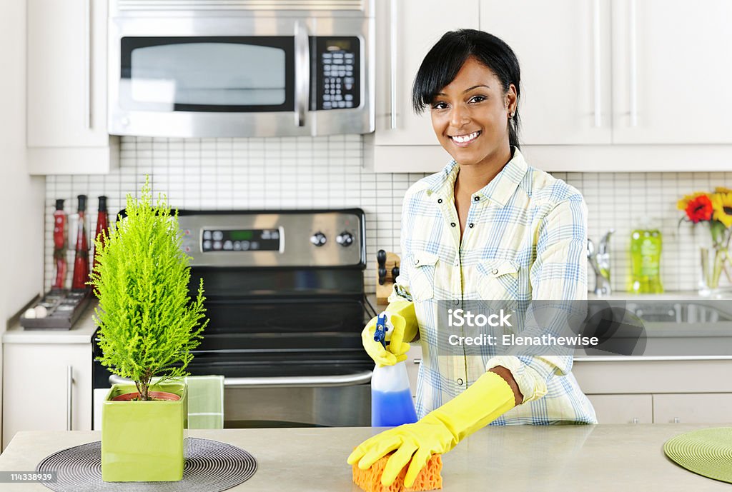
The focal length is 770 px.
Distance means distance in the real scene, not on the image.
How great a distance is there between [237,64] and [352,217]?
27.0 inches

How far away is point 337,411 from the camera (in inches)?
85.4

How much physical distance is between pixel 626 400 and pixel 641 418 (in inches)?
2.8

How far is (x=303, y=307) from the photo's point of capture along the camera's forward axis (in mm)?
2645

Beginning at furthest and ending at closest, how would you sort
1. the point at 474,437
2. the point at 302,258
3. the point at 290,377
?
the point at 302,258 → the point at 290,377 → the point at 474,437

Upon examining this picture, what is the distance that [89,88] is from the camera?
7.94ft

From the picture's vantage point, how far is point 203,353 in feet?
7.19

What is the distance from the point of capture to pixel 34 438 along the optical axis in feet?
4.20

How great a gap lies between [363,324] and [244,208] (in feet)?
2.36

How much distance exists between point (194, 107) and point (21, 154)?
1.80 ft

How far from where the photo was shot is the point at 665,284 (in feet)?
9.41

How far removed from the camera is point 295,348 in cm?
219

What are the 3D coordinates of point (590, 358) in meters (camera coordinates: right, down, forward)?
(0.67, 0.34, 2.30)

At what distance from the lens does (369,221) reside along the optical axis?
285 cm

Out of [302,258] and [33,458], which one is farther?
[302,258]

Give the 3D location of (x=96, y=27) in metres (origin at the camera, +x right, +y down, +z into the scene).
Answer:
(-0.84, -0.69, 2.42)

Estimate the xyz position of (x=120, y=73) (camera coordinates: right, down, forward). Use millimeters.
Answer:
(-763, -537, 2398)

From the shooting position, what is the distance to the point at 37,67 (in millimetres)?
2414

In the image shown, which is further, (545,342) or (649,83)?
(649,83)

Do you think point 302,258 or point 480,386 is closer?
point 480,386

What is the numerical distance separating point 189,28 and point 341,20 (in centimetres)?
47

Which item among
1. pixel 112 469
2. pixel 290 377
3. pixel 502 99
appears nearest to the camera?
pixel 112 469

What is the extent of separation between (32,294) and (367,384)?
1223 millimetres
